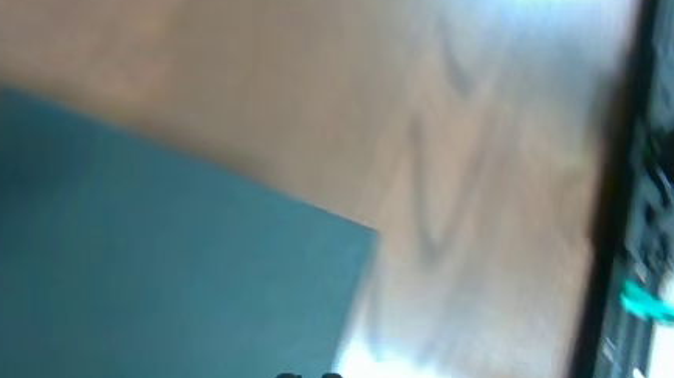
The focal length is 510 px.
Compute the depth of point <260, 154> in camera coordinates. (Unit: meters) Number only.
0.335

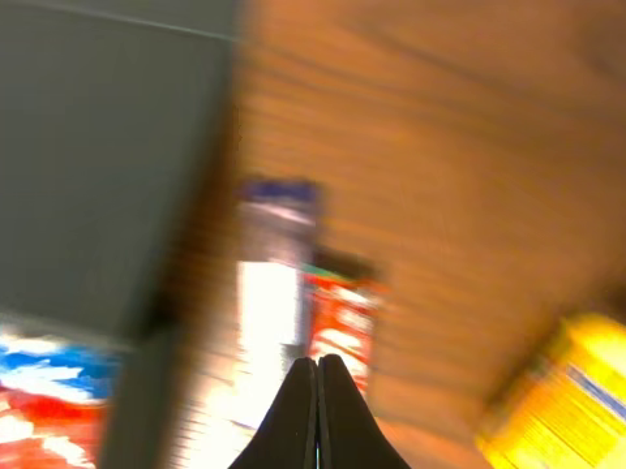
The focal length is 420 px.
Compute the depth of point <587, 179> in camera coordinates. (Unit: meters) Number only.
0.245

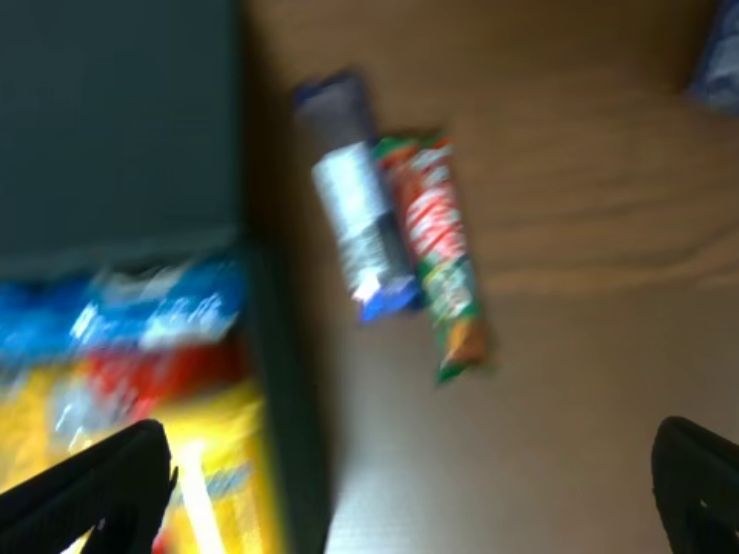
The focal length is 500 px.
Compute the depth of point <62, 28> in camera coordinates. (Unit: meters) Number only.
0.282

